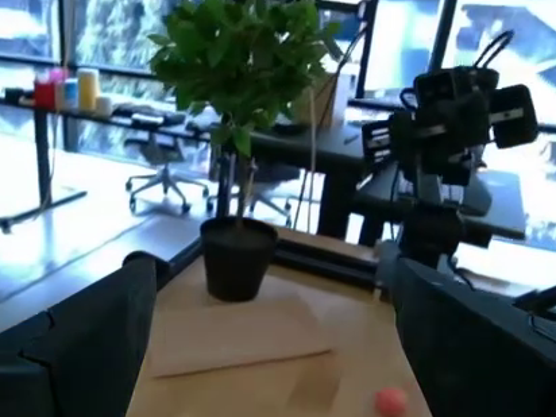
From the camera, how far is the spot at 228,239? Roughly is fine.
63cm.
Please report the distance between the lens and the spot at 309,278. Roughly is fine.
74cm.
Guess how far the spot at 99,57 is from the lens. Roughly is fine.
336cm.
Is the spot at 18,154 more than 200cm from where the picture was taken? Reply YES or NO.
YES.
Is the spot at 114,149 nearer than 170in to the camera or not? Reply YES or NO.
YES.
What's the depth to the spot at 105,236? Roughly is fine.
245cm.
